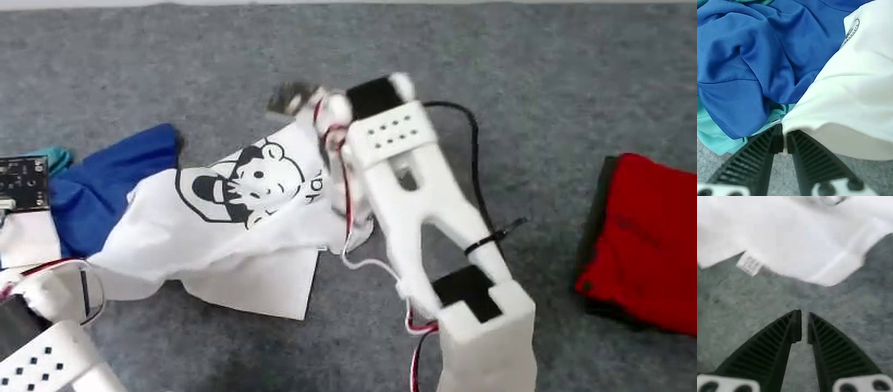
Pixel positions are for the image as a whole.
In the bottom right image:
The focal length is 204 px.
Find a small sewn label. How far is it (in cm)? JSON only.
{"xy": [749, 263], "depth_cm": 18.2}
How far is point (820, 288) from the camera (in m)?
0.19
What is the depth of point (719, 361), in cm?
24.3
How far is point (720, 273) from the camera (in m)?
0.19
